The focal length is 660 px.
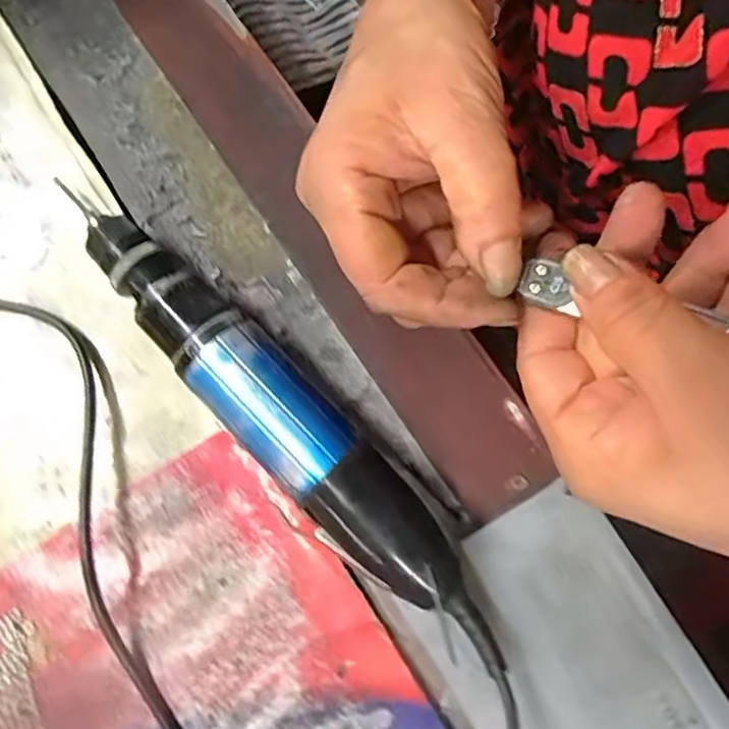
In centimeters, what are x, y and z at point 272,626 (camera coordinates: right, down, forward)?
(-3.9, 11.2, 28.2)

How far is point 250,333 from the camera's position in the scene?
27.6cm

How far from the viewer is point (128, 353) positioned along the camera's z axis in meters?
0.30

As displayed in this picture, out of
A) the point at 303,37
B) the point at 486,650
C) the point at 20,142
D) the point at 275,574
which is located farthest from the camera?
the point at 303,37

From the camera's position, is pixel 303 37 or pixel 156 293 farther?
pixel 303 37

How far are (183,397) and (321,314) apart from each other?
0.07 metres

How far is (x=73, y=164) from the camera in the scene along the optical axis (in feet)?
1.03

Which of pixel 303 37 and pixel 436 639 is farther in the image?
pixel 303 37

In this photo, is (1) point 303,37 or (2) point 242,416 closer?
(2) point 242,416

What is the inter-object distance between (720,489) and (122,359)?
0.807 feet

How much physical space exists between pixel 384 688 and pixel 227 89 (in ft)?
0.94

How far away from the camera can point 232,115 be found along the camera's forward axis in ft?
1.06

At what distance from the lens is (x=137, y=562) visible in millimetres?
286

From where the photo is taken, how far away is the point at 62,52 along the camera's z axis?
33.4 cm

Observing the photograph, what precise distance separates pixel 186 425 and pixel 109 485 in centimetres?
4.2

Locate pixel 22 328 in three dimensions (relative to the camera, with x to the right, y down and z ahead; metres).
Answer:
(-0.156, -0.017, 0.303)

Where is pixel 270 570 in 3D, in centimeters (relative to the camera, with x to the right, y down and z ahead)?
(-4.1, 8.9, 28.7)

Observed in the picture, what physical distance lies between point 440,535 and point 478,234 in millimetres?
123

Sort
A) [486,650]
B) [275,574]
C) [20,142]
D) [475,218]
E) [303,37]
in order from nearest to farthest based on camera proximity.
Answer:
[475,218] < [486,650] < [275,574] < [20,142] < [303,37]

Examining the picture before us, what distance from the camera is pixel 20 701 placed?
27.4 centimetres

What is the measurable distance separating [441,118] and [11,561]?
25.2cm

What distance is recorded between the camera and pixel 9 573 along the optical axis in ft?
0.93

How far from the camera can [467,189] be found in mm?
195
